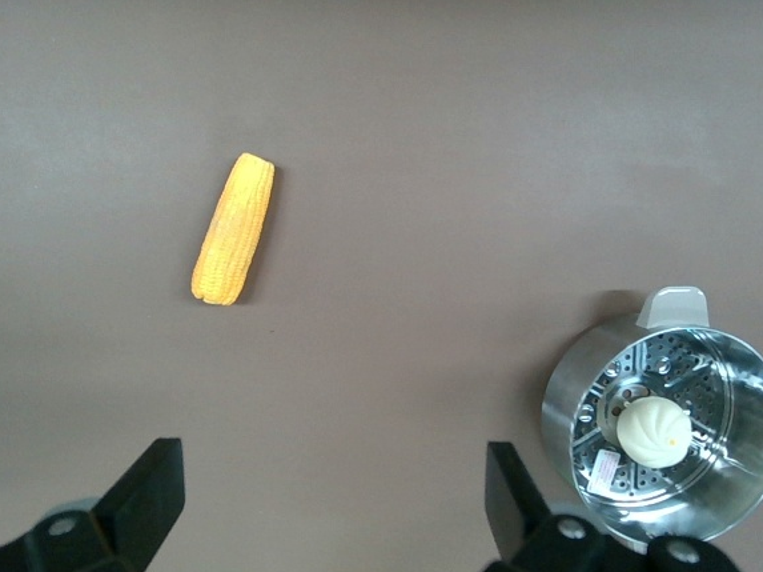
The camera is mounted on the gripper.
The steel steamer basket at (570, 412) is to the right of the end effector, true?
yep
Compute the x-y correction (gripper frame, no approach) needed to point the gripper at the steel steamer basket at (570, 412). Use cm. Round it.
22 right / 13 down
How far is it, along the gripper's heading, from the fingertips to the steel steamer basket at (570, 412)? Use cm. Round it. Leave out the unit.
35
